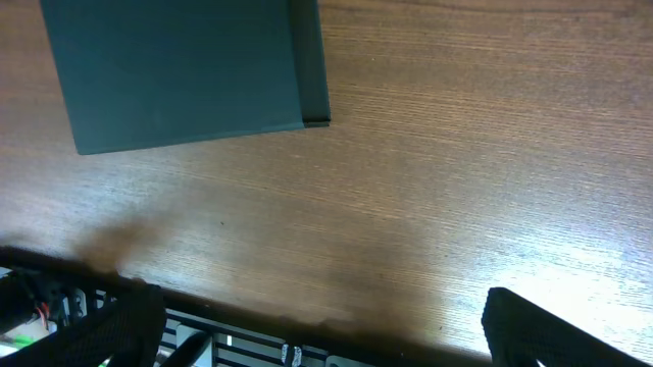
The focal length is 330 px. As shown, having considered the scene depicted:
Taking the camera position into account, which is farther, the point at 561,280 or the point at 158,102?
the point at 561,280

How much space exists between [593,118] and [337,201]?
8.55 inches

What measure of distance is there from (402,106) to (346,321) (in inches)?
8.74

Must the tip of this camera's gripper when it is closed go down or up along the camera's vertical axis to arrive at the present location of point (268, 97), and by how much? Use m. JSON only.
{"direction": "up", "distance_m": 0.093}

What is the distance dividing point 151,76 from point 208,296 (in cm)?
24.9

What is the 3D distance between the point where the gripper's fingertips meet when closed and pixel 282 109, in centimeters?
15.9

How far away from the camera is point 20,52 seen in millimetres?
381

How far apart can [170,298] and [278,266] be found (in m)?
0.150

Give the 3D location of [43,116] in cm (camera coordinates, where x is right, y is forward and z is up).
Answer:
(-33.5, 39.1, 7.8)

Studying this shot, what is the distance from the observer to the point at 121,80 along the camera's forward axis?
25.4 centimetres

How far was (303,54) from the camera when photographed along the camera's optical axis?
241 mm

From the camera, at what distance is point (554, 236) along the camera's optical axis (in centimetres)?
27.7

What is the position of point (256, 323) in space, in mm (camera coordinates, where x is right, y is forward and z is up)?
(-74, 367, -157)

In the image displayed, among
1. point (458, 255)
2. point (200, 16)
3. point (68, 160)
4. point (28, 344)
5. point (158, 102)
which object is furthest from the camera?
point (28, 344)

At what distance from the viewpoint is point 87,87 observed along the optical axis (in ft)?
0.865

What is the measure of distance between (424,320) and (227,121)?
25.8 cm

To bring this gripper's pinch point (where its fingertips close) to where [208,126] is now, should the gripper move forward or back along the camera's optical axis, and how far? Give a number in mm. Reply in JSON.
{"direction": "forward", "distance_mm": 149}

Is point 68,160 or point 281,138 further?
point 68,160

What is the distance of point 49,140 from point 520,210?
518mm

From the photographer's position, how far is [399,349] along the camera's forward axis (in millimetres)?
333

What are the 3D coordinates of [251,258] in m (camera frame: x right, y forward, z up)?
(-0.077, 0.356, -0.082)

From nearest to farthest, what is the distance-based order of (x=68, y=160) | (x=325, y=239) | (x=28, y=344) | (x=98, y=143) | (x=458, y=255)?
1. (x=98, y=143)
2. (x=458, y=255)
3. (x=325, y=239)
4. (x=68, y=160)
5. (x=28, y=344)

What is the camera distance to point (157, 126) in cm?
25.4

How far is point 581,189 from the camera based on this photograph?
0.265 m

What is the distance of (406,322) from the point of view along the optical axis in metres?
0.326

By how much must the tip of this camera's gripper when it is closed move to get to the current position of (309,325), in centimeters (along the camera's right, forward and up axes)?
(-1.5, 25.9, -11.9)

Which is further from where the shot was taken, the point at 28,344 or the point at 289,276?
the point at 28,344
